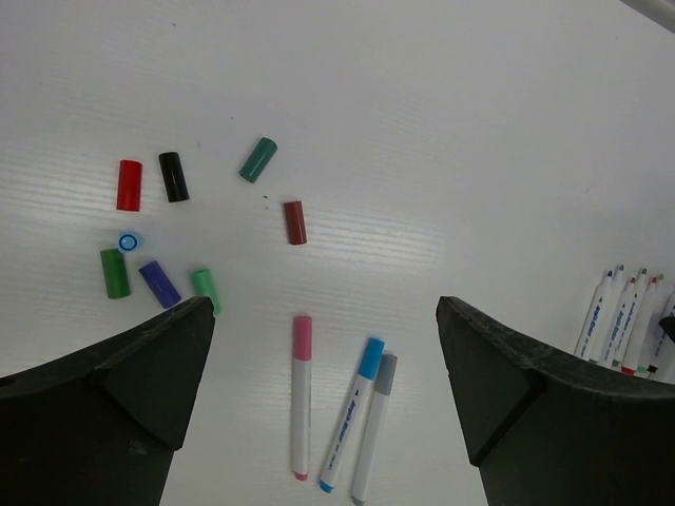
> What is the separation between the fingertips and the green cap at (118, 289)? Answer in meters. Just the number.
0.161
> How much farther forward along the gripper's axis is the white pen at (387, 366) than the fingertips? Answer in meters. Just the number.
0.059
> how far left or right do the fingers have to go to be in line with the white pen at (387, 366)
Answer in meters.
0.043 to the right
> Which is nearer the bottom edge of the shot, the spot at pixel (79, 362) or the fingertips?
the spot at pixel (79, 362)
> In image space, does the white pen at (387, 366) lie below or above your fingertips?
below
